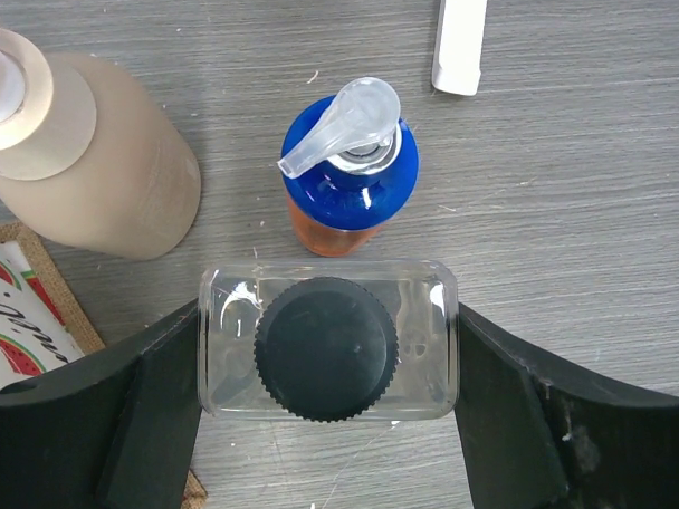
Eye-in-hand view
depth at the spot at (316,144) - 13.4cm
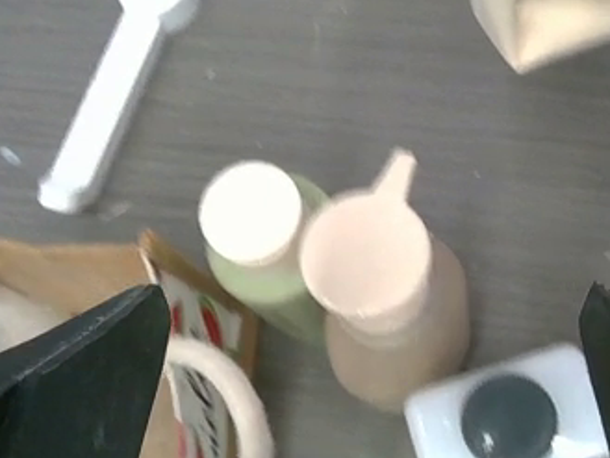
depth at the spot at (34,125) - 57.2cm
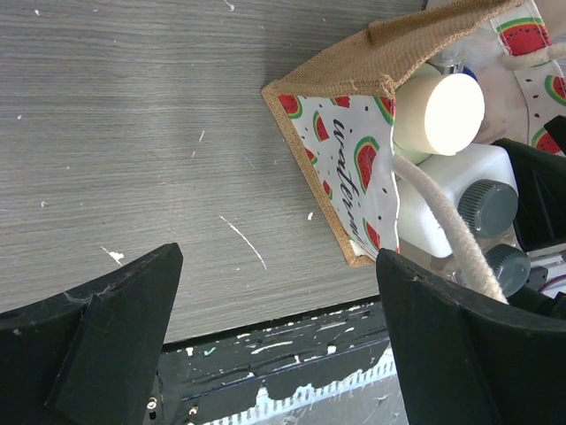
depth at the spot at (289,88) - 28.0cm
